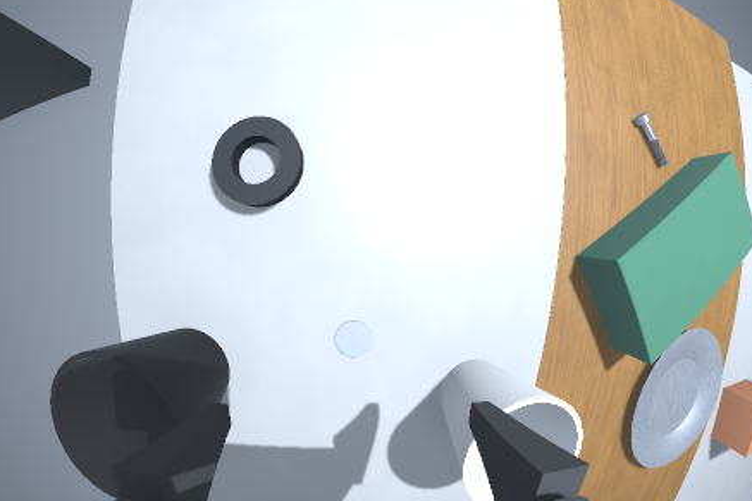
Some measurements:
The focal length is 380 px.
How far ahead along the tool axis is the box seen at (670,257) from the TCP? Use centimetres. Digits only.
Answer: 7.2
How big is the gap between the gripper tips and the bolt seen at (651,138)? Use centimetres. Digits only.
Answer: 32.7
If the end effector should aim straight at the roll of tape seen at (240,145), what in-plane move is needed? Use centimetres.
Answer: left: 7.1 / up: 12.1
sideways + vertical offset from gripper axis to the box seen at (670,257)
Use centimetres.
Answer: right: 23.0 / up: 5.9
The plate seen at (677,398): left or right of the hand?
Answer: right
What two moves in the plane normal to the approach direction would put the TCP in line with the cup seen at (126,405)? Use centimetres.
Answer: left: 15.0 / down: 4.2
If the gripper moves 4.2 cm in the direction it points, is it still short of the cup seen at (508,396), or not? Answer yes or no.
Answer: no
